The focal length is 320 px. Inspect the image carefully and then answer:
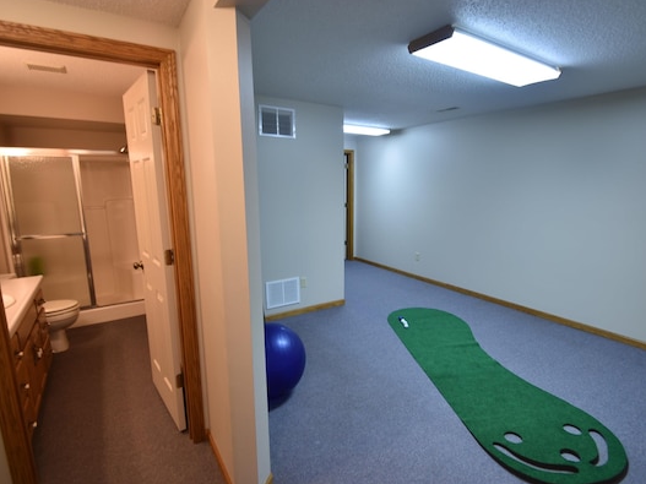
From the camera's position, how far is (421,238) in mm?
5028

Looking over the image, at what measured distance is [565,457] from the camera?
1750 mm

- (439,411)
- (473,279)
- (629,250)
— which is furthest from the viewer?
(473,279)

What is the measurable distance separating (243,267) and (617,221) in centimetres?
353

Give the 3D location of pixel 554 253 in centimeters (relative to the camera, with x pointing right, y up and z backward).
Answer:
(259, -12, -339)

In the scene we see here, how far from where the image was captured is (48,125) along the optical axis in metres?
3.46

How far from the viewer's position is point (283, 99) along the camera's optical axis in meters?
3.49

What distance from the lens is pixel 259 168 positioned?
347 cm

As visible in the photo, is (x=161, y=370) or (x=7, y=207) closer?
(x=161, y=370)

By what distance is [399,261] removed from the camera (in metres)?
5.51

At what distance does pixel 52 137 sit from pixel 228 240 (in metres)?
3.51

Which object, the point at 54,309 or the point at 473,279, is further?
the point at 473,279

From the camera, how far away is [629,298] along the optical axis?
287 cm

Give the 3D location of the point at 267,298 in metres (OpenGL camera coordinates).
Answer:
(-0.61, -0.64, -3.73)

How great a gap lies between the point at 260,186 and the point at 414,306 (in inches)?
93.5

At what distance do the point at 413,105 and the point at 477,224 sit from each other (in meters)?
1.81

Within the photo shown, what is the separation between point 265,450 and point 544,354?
2.58 m

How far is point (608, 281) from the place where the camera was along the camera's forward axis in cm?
299

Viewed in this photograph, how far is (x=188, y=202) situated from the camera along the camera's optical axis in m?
1.80

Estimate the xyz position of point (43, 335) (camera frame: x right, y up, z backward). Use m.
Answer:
(-2.19, -0.73, -2.74)

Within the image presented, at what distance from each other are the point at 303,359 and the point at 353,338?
1.01 m

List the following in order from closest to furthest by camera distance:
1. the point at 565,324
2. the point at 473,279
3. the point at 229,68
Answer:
the point at 229,68 < the point at 565,324 < the point at 473,279

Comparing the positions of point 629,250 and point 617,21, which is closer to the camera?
point 617,21
